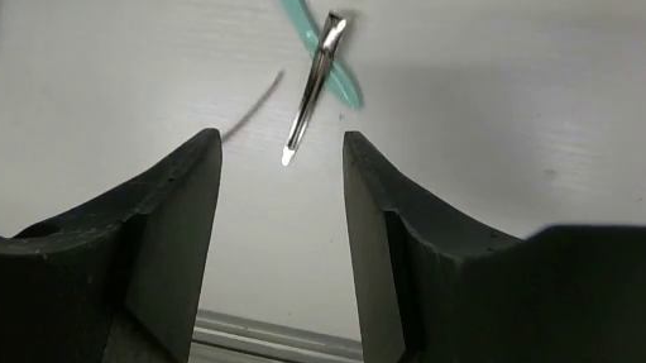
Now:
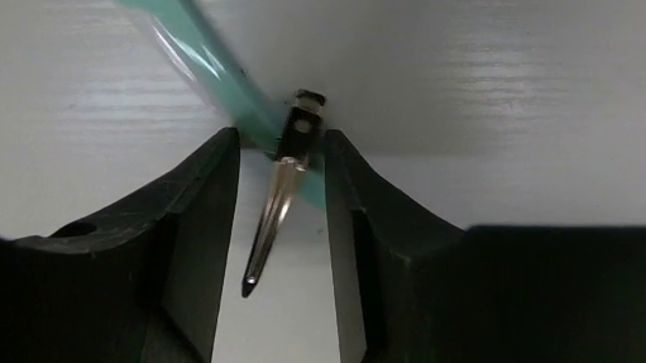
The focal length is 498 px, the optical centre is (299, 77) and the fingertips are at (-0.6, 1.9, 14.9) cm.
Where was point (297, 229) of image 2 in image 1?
[326, 114]
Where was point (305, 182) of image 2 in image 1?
[331, 79]
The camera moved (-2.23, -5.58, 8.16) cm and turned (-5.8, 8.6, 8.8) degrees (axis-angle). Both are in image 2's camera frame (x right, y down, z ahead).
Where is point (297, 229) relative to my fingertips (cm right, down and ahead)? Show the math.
Same point in image 1: (326, 114)
Lens distortion: small
With the camera's turn undone = (326, 114) rotated by (5.8, -8.6, -8.8) degrees = (253, 65)
Shift in y = 65 - 229 = -164 px
Pixels from centre = 65 - 77 = -12 px
Depth = (focal length × move down - pixels from centre × move ahead) / shift = (498 × (-5.58) - (-12) × 8.16) / (-164) = (-2778.84 - (-97.92)) / (-164) = -2680.92 / (-164) = 16.3 cm
Right of the camera = (x - centre x) × depth / focal length = (297 - 299) × 16.3 / 498 = -0.1 cm
Down from the camera = (y - centre y) × depth / focal length = (229 - 77) × 16.3 / 498 = 5.0 cm
From the fingertips = (right, down, depth) - fingertips = (-0.1, 5.0, 16.3) - (-0.6, 1.9, 14.9) = (0.5, 3.1, 1.4) cm
Between the fingers? no
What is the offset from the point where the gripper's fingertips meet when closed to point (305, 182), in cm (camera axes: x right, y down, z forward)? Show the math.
Same point in image 1: (331, 79)
Lens distortion: small
With the camera's turn undone = (331, 79) rotated by (5.8, -8.6, -8.8) degrees = (252, 29)
Shift in y = 29 - 182 = -153 px
Pixels from centre = 29 - 77 = -48 px
Depth = (focal length × move down - pixels from centre × move ahead) / shift = (498 × (-5.58) - (-48) × 8.16) / (-153) = (-2778.84 - (-391.68)) / (-153) = -2387.16 / (-153) = 15.6 cm
Right of the camera = (x - centre x) × depth / focal length = (305 - 299) × 15.6 / 498 = 0.2 cm
Down from the camera = (y - centre y) × depth / focal length = (182 - 77) × 15.6 / 498 = 3.3 cm
From the fingertips = (right, down, depth) - fingertips = (0.2, 3.3, 15.6) - (-0.6, 1.9, 14.9) = (0.8, 1.4, 0.7) cm
Between the fingers? maybe
